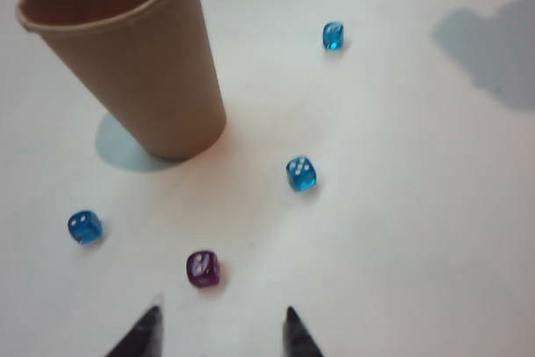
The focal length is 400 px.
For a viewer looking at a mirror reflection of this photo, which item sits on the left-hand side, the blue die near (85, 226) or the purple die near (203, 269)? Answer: the purple die
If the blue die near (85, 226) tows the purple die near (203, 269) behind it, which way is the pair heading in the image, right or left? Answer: left
